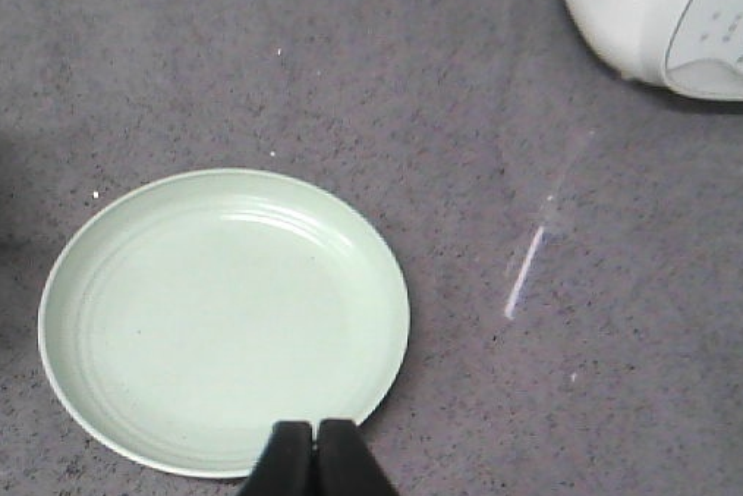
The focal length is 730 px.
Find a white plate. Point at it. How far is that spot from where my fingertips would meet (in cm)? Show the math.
Where the fingertips would meet: pixel (317, 475), depth ≈ 12.0 cm
White plate: pixel (226, 304), depth ≈ 41.8 cm
Forward = object depth − fingertip depth = 41.8 − 12.0 = 29.8 cm
Right of the fingertips ≈ -5.2 cm
Down from the fingertips ≈ -2.3 cm
Straight-line distance = √(forward² + right² + down²) = √(29.8² + (-5.2)² + (-2.3)²) = 30.3 cm
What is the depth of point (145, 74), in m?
0.545
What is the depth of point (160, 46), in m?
0.566
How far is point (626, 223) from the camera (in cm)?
48.5
